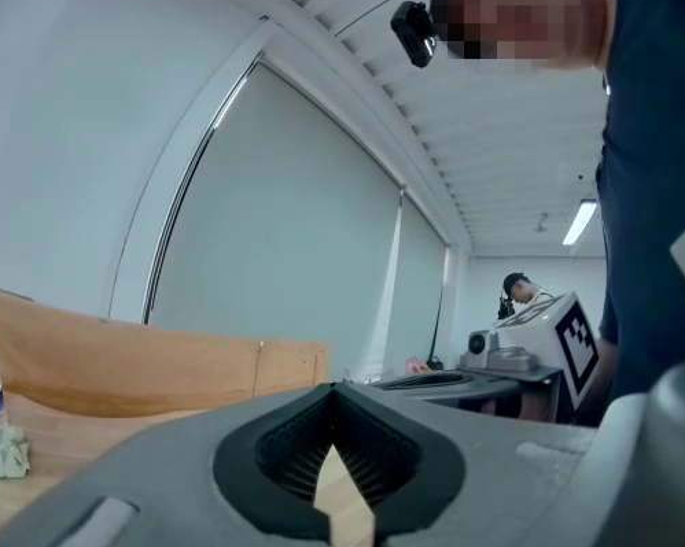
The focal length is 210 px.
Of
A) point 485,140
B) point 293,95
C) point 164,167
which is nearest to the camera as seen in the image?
point 164,167

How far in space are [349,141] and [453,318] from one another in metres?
2.832

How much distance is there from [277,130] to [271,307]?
3.382 ft

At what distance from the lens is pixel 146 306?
0.592 meters

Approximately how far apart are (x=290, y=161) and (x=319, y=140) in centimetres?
34.4

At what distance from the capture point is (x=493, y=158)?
6.030ft

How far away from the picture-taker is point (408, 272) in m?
2.240

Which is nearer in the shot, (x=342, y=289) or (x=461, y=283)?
(x=342, y=289)

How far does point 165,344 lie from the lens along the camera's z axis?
505 mm

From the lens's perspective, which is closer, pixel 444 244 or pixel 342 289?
pixel 342 289

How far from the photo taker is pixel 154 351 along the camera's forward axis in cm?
47.6

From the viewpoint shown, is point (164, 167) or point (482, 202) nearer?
point (164, 167)

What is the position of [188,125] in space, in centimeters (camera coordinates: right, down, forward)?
(-56.1, -55.8, 56.9)

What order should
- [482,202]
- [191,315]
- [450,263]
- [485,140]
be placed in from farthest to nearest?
[450,263] > [482,202] > [485,140] > [191,315]

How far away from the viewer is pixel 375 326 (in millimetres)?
1761

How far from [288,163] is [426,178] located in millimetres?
1679

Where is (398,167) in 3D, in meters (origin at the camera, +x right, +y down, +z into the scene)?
(0.567, -1.072, 1.946)

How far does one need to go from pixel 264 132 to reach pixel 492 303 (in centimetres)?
408.2

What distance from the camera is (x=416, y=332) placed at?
245.1 centimetres

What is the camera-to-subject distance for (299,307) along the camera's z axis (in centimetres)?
118.6

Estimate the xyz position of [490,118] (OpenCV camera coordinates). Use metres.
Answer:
(1.354, -1.440, 1.425)

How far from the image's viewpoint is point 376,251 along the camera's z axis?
1.789 metres

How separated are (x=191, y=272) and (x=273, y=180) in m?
0.644
